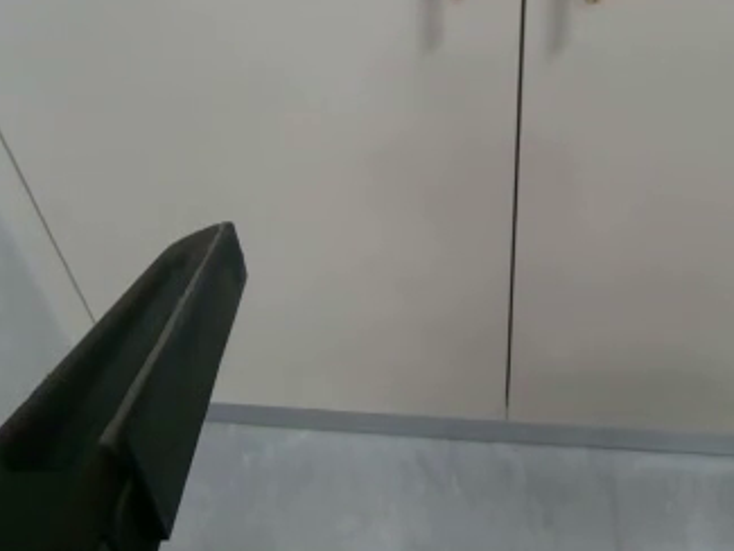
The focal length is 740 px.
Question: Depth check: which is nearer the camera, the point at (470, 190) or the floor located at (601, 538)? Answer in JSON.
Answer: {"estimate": "point at (470, 190)"}

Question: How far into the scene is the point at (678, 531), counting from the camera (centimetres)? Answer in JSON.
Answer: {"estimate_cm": 68.7}

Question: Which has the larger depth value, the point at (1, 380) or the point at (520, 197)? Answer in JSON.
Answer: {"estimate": "point at (1, 380)"}

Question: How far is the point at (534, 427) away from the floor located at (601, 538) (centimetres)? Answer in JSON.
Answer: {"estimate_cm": 12.8}

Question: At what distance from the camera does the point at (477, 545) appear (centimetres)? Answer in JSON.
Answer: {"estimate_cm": 70.9}

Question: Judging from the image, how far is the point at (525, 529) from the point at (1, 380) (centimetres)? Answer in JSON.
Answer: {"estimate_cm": 48.4}

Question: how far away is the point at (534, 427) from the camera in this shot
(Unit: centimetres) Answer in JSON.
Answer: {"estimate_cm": 75.6}

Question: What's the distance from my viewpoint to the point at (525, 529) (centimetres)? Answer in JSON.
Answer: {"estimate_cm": 71.1}

